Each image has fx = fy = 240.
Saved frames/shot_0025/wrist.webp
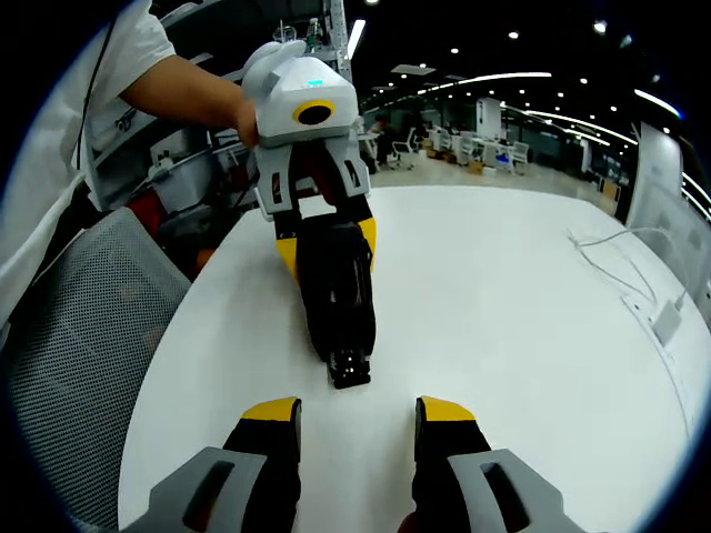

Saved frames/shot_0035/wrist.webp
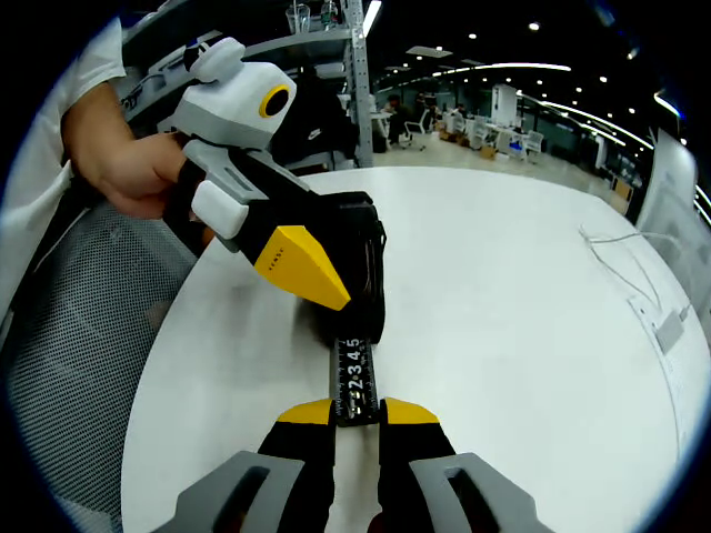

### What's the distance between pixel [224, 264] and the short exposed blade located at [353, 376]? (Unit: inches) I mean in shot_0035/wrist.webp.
8.1 in.

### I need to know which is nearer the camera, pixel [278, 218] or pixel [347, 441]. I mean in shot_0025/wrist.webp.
Pixel [347, 441].

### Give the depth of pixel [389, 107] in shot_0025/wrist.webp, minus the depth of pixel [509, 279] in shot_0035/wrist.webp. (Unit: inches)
150.8 in.

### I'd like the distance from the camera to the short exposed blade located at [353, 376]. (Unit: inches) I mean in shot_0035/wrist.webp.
4.8 in.

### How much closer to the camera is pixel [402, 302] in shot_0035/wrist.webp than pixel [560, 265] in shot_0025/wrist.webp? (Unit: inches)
1.7 in.

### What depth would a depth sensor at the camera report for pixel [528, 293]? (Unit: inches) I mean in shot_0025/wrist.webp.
7.7 in.

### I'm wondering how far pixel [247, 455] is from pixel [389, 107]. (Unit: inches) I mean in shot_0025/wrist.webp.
219.4 in.

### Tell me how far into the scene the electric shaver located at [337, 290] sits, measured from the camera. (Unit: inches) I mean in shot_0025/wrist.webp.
5.4 in.

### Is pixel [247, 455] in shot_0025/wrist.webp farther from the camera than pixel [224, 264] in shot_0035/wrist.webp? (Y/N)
N.

